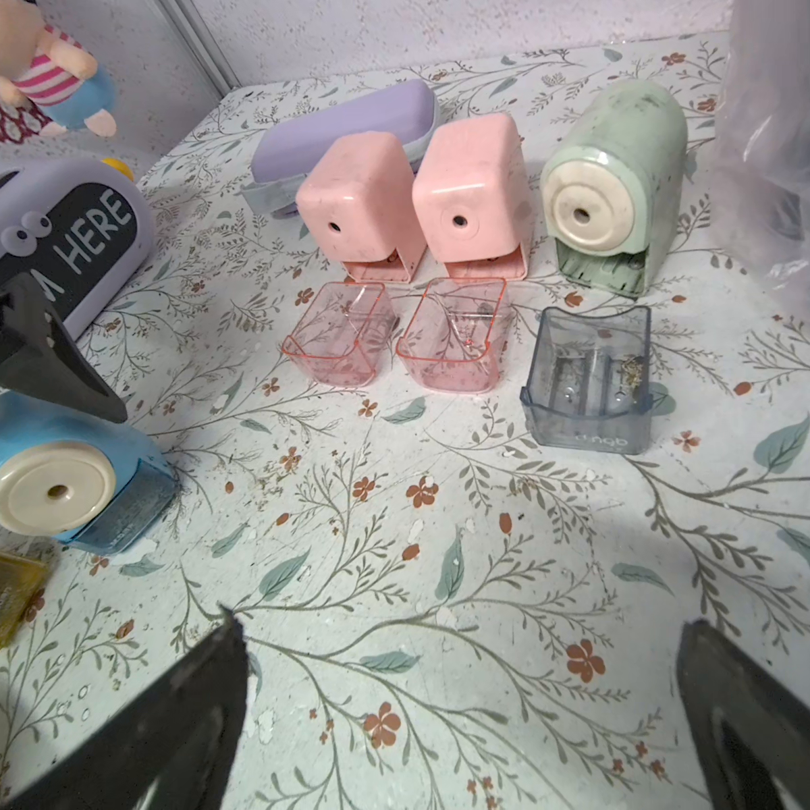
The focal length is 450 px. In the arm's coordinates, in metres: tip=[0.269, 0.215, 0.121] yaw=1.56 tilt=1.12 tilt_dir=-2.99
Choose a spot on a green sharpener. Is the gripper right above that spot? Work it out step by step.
Green sharpener: pixel (613, 173)
Where the gripper would land: (552, 702)
Gap right in the picture ≈ 0.059 m
Gap up in the picture ≈ 0.180 m
Picture right, in the arm's axes = (cos(yaw), sin(yaw)) = (cos(1.56), sin(1.56)) = (0.011, 1.000)
Picture up, in the arm's axes = (-sin(yaw), cos(yaw)) = (-1.000, 0.011)
Move = gap right * picture right + gap up * picture up = 0.059 * (0.011, 1.000) + 0.180 * (-1.000, 0.011) = (-0.179, 0.061) m
Goal = tip + move = (0.269, 0.215) + (-0.179, 0.061) = (0.090, 0.276) m
Distance to move = sqrt((-0.179)^2 + 0.061^2) = 0.189 m
Lined up (within 0.02 m)? 0.189 >= 0.02, so no
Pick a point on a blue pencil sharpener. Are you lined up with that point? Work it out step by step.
Blue pencil sharpener: pixel (69, 476)
Where the gripper would land: (552, 702)
Gap right in the picture ≈ -0.228 m
Gap up in the picture ≈ 0.089 m
Picture right, in the arm's axes = (cos(yaw), sin(yaw)) = (cos(1.56), sin(1.56)) = (0.011, 1.000)
Picture up, in the arm's axes = (-sin(yaw), cos(yaw)) = (-1.000, 0.011)
Move = gap right * picture right + gap up * picture up = -0.228 * (0.011, 1.000) + 0.089 * (-1.000, 0.011) = (-0.092, -0.227) m
Goal = tip + move = (0.269, 0.215) + (-0.092, -0.227) = (0.177, -0.012) m
Distance to move = sqrt((-0.092)^2 + (-0.227)^2) = 0.245 m
Lined up (within 0.02 m)? 0.245 >= 0.02, so no
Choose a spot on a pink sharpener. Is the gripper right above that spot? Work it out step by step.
Pink sharpener: pixel (469, 187)
Where the gripper would land: (552, 702)
Gap right in the picture ≈ -0.009 m
Gap up in the picture ≈ 0.212 m
Picture right, in the arm's axes = (cos(yaw), sin(yaw)) = (cos(1.56), sin(1.56)) = (0.011, 1.000)
Picture up, in the arm's axes = (-sin(yaw), cos(yaw)) = (-1.000, 0.011)
Move = gap right * picture right + gap up * picture up = -0.009 * (0.011, 1.000) + 0.212 * (-1.000, 0.011) = (-0.212, -0.007) m
Goal = tip + move = (0.269, 0.215) + (-0.212, -0.007) = (0.057, 0.208) m
Distance to move = sqrt((-0.212)^2 + (-0.007)^2) = 0.212 m
Lined up (within 0.02 m)? 0.212 >= 0.02, so no
